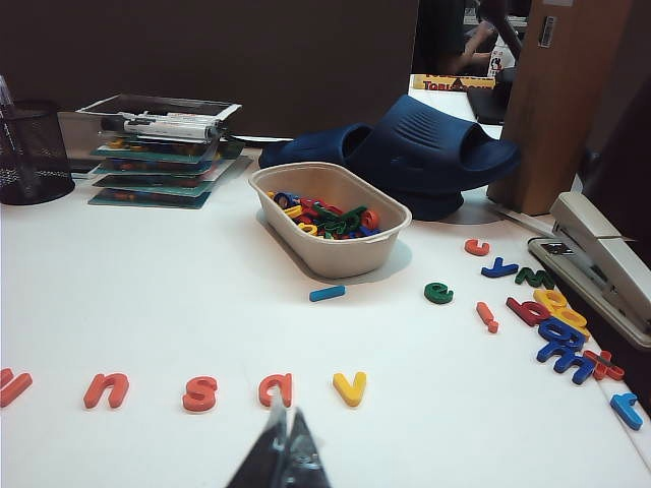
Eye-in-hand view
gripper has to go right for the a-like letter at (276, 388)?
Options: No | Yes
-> No
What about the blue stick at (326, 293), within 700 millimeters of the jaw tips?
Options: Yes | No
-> Yes
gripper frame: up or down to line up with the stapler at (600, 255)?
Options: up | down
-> down
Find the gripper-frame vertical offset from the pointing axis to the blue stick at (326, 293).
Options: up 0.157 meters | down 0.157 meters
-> down 0.157 meters
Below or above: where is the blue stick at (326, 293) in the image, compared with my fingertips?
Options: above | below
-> above
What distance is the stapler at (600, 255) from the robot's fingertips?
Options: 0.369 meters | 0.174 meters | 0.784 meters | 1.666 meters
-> 0.369 meters
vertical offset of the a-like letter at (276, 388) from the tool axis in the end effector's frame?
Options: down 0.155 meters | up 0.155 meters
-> down 0.155 meters
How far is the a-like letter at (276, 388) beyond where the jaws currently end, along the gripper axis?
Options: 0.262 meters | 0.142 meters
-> 0.142 meters
